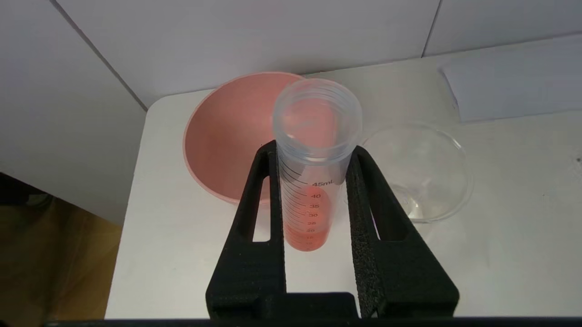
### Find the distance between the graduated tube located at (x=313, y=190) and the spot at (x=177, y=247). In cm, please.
Estimated: 24.6 centimeters.

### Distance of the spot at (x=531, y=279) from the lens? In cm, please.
25.5 centimeters, roughly.

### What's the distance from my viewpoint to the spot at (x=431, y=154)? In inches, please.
I'd say 9.3 inches.

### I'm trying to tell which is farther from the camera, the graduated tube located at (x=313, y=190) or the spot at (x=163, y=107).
The spot at (x=163, y=107), it's more distant.

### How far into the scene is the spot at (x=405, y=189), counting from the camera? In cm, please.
About 30.5 centimeters.

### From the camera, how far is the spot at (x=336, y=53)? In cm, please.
Roughly 37.9 centimeters from the viewpoint.

